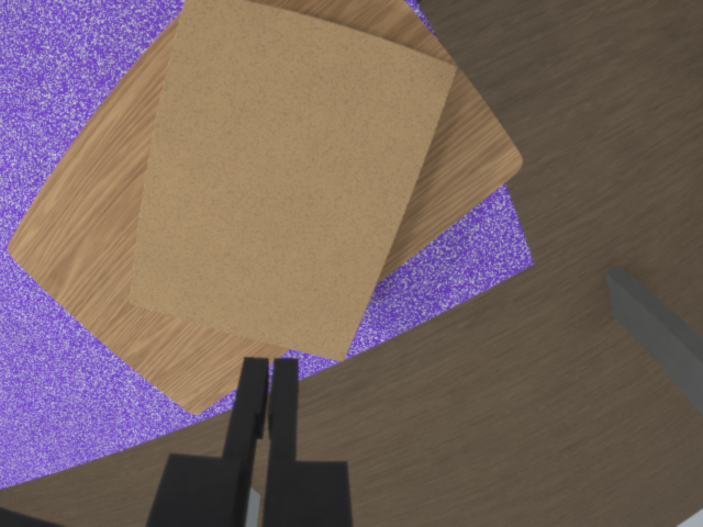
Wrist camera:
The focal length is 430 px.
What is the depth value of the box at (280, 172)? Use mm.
259 millimetres.
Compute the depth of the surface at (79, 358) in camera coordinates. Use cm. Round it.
39 centimetres.
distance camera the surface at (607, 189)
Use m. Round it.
1.32 metres.
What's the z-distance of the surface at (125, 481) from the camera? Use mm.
1806 millimetres.
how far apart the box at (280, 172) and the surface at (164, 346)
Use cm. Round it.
24 centimetres.
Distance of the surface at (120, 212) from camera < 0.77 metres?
Yep.
